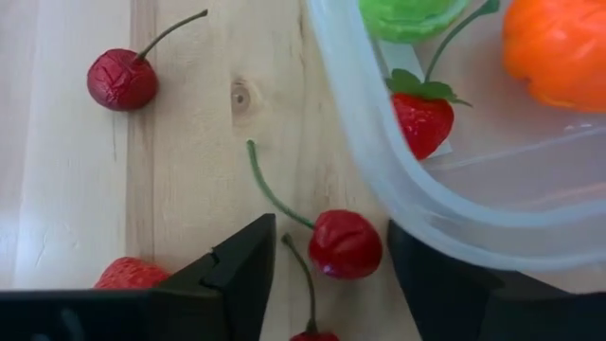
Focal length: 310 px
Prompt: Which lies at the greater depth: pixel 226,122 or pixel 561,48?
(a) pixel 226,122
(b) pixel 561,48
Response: a

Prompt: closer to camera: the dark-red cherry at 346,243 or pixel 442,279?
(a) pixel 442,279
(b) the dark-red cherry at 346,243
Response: a

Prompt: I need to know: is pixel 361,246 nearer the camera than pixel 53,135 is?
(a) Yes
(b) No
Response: a

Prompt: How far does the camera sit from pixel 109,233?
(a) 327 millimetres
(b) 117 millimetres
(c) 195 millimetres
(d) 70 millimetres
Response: b

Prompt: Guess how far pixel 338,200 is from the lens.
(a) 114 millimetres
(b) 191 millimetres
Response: a

